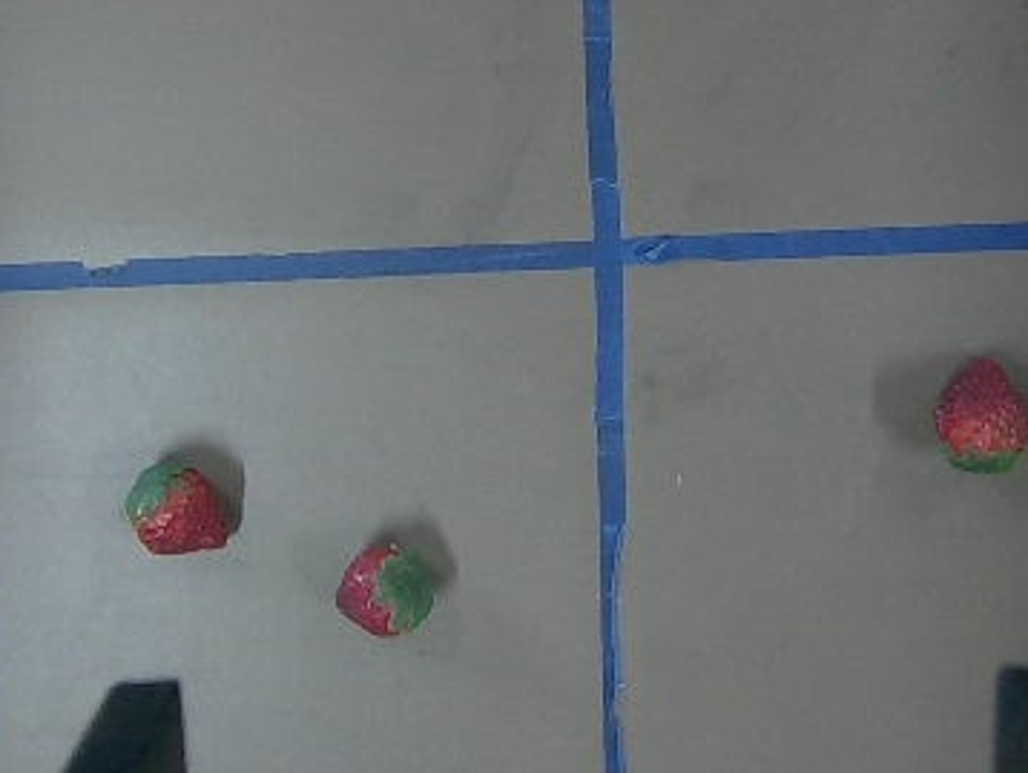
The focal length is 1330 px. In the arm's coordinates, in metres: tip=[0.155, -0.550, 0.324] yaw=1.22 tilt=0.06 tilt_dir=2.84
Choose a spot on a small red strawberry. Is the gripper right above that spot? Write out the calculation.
Small red strawberry: at (983, 415)
Where the gripper would land: (527, 343)
Error right in the image ~ 0.156 m
Error up in the image ~ -0.026 m
Image right, in the arm's axes = (cos(yaw), sin(yaw)) = (cos(1.22), sin(1.22)) = (0.344, 0.939)
Image up, in the arm's axes = (-sin(yaw), cos(yaw)) = (-0.939, 0.344)
Move = error right * image right + error up * image up = 0.156 * (0.344, 0.939) + (-0.026) * (-0.939, 0.344) = (0.078, 0.138) m
Goal = tip + move = (0.155, -0.550) + (0.078, 0.138) = (0.233, -0.412) m
Distance to move = sqrt(0.078**2 + 0.138**2) = 0.159 m
Lined up (within 0.02 m)? 0.159 >= 0.02, so no
